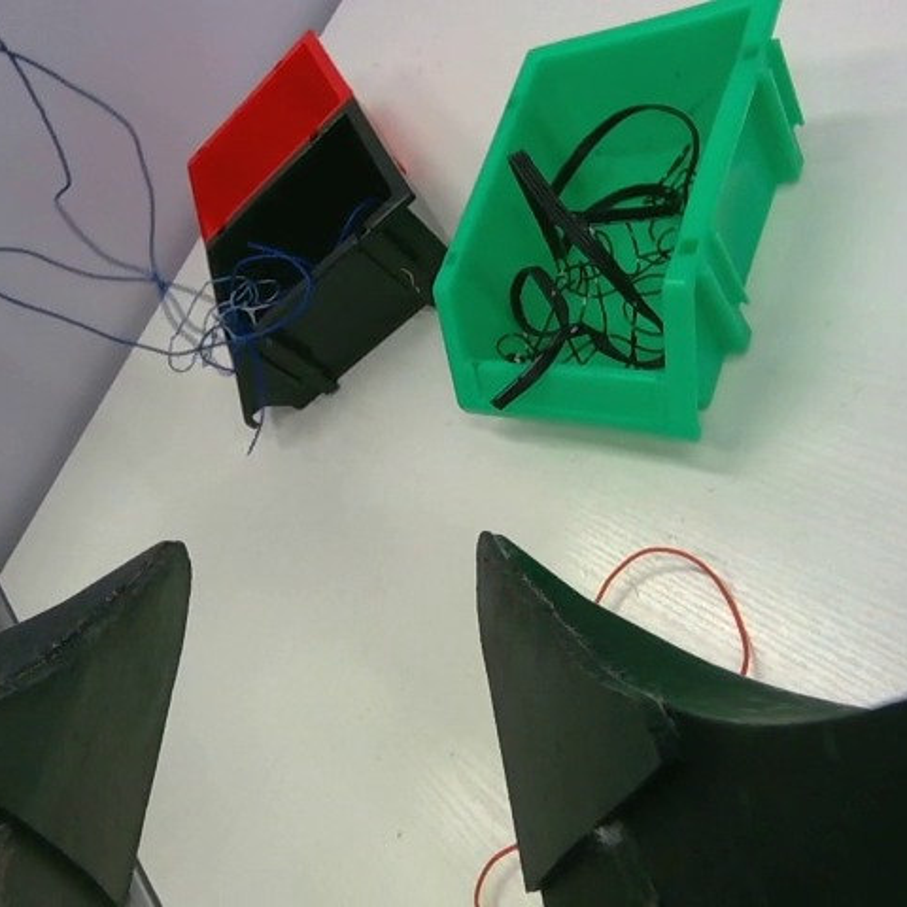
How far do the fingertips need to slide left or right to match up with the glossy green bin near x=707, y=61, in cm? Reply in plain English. I need to move sideways to line up with the glossy green bin near x=707, y=61, and the move is 15.9 centimetres right.
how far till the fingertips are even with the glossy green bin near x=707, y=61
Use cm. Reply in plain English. The forward distance from the fingertips along the tool axis to the glossy green bin near x=707, y=61 is 25.6 centimetres.
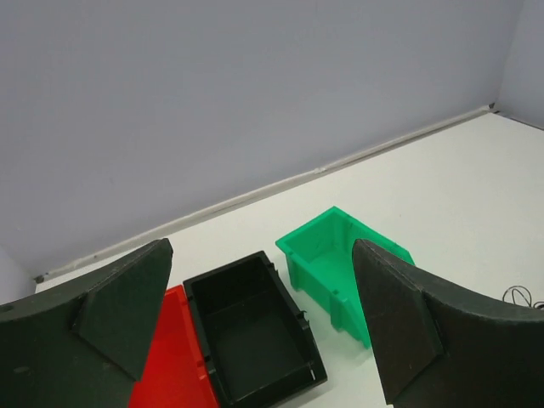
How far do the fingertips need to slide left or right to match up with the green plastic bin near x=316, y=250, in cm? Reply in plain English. I need to move sideways to line up with the green plastic bin near x=316, y=250, and the move is 7.5 centimetres right.
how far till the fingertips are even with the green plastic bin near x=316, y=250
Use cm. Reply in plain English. The forward distance from the fingertips along the tool axis to the green plastic bin near x=316, y=250 is 20.4 centimetres.
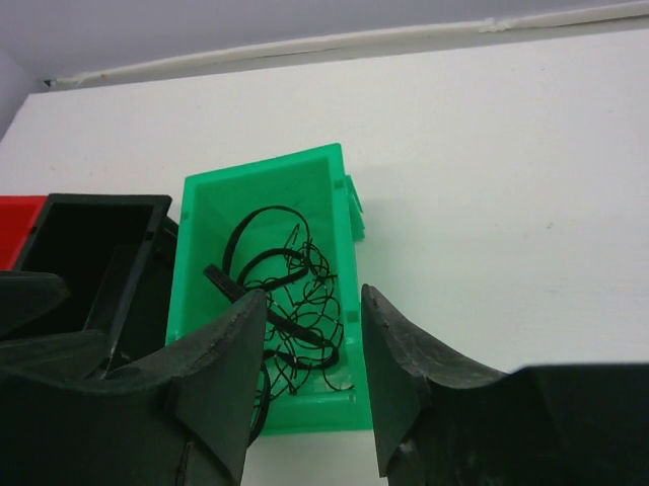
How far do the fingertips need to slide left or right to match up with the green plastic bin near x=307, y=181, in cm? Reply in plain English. I need to move sideways to line up with the green plastic bin near x=307, y=181, and the move is 0.8 centimetres left.
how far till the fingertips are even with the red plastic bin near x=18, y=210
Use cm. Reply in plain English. The forward distance from the fingertips along the tool axis to the red plastic bin near x=18, y=210 is 16.3 centimetres.
